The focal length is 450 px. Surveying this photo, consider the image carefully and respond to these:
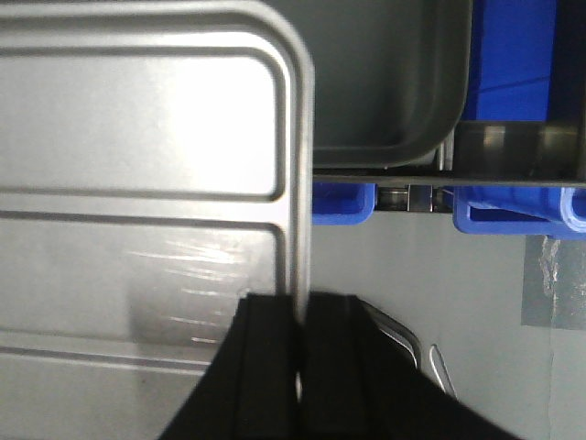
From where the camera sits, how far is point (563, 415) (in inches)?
38.88

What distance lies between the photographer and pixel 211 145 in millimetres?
129

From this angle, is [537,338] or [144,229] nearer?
[144,229]

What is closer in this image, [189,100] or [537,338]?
[189,100]

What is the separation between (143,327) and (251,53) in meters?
0.090

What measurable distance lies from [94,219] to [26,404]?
0.243 feet

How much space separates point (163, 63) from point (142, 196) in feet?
0.127

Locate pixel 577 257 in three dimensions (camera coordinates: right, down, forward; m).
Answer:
(0.608, 0.112, 0.974)

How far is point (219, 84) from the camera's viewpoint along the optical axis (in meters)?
0.126

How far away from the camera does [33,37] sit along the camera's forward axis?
0.423 feet

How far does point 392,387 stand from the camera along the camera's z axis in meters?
0.077

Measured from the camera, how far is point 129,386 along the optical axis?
148 mm

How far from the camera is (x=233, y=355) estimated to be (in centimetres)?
9.0

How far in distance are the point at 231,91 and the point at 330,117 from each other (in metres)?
0.135

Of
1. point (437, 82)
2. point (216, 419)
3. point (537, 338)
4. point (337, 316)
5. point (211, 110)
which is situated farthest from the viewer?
point (537, 338)

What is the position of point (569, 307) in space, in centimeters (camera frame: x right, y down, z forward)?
(57.0, 21.2, 93.7)

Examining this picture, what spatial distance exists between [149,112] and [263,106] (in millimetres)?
33

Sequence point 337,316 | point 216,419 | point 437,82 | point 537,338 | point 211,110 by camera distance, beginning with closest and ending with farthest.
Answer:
point 216,419
point 337,316
point 211,110
point 437,82
point 537,338

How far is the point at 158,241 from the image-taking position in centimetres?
13.7

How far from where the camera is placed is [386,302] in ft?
3.310

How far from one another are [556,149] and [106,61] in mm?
224

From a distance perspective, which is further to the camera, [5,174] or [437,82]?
[437,82]

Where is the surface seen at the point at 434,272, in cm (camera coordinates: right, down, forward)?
(29.1, 14.0, 93.4)
